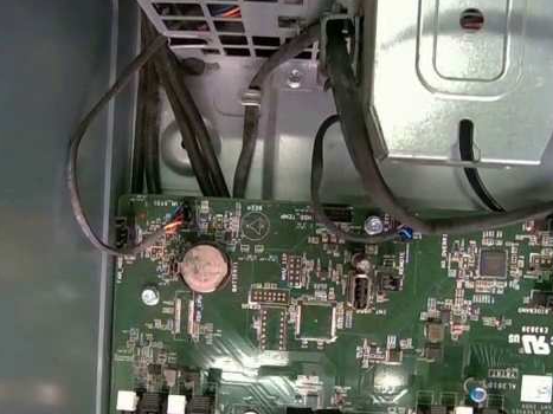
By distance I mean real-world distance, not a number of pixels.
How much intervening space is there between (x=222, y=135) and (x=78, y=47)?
0.236ft

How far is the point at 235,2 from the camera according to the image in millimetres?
159

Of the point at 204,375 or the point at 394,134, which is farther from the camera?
the point at 204,375

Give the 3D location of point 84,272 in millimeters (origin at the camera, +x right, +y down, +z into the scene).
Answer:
(-75, 26, 182)

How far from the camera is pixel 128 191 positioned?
8.43 inches

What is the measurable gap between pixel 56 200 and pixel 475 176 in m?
0.167

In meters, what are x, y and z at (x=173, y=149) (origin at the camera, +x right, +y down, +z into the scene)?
(-0.048, -0.027, 0.220)

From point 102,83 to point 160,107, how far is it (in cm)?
3.5

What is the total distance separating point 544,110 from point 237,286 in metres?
0.133

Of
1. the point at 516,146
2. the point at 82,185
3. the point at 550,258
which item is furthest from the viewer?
the point at 550,258

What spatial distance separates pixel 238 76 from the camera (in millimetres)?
222

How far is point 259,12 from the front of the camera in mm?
165

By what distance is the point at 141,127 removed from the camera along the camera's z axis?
0.715ft

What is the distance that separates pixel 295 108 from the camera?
0.217 metres

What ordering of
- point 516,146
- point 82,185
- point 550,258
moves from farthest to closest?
point 550,258, point 82,185, point 516,146

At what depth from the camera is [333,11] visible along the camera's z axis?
0.157 meters

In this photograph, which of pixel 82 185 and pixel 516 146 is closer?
pixel 516 146

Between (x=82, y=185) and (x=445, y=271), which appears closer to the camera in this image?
(x=82, y=185)

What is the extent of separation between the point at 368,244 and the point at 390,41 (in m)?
0.099

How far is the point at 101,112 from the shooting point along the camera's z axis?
0.610 ft

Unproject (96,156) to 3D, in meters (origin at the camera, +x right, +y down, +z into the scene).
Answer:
(-0.071, -0.020, 0.186)

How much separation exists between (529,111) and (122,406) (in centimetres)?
17.6

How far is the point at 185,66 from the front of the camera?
8.55 inches
